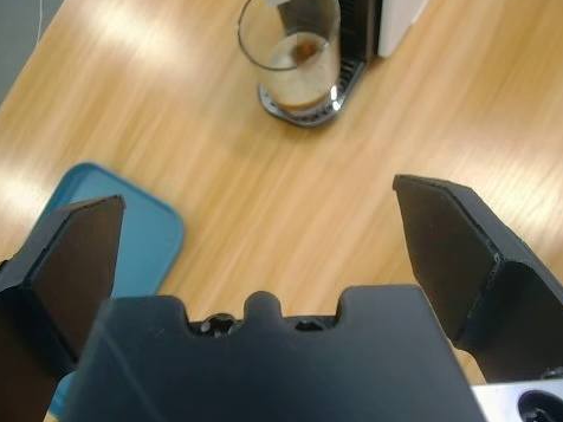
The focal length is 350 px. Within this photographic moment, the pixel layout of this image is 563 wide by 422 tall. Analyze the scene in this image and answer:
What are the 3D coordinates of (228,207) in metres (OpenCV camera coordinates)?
(-0.052, -0.003, 0.345)

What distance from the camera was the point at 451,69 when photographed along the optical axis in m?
0.323

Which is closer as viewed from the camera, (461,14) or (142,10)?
(461,14)

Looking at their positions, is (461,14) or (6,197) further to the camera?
(6,197)

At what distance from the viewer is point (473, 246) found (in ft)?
0.280

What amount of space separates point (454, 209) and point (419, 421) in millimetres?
64

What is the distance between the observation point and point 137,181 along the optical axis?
372 millimetres

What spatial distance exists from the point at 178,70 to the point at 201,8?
0.076 meters

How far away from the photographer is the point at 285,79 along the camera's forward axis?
25.6 cm

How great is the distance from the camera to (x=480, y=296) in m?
0.083

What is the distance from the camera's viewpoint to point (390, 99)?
33.0cm

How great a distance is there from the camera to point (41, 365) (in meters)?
0.079

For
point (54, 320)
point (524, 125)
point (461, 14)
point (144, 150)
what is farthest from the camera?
point (144, 150)

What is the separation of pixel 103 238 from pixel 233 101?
0.944 ft

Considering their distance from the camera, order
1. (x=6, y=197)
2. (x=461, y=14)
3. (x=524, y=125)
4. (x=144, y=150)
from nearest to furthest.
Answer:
(x=524, y=125)
(x=461, y=14)
(x=144, y=150)
(x=6, y=197)

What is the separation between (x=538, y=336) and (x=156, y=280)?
1.055 feet

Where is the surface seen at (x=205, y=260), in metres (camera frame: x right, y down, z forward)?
(-0.075, 0.049, 0.339)

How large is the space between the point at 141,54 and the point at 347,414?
446 mm

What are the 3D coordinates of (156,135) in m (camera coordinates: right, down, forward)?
(-0.136, -0.082, 0.378)

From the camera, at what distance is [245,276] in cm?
32.8

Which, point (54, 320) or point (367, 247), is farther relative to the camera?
point (367, 247)

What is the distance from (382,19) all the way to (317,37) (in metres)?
0.051

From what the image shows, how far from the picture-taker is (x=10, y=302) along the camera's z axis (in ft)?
0.231
